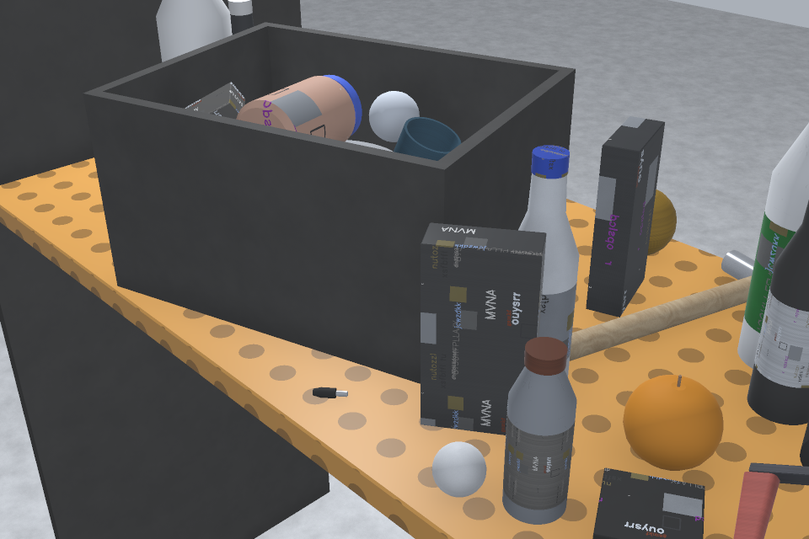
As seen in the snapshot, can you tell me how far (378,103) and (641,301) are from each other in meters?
0.356

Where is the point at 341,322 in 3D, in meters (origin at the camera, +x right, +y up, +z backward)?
(-0.059, -0.051, -0.901)

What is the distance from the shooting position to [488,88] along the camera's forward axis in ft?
3.417

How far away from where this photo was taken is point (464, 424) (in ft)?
2.695

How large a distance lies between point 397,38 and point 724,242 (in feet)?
8.396

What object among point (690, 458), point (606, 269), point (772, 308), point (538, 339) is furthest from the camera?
point (606, 269)

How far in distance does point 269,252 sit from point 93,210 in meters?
0.410

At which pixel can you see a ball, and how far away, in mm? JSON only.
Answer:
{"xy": [392, 114], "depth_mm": 1038}

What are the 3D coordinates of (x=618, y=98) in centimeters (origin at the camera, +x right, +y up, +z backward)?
(94.3, 75.4, -419.3)

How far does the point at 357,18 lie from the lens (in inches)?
212.99

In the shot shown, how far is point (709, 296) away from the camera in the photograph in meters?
0.972

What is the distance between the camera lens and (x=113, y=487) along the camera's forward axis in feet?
5.278

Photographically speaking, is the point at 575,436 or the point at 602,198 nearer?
the point at 575,436

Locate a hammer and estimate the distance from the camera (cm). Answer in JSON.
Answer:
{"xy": [668, 311], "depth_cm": 94.8}

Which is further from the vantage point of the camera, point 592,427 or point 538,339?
point 592,427

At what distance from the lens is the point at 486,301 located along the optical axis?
75.7 centimetres

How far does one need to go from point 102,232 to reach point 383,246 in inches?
18.82

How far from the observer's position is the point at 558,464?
2.301 feet

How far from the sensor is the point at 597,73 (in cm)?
449.5
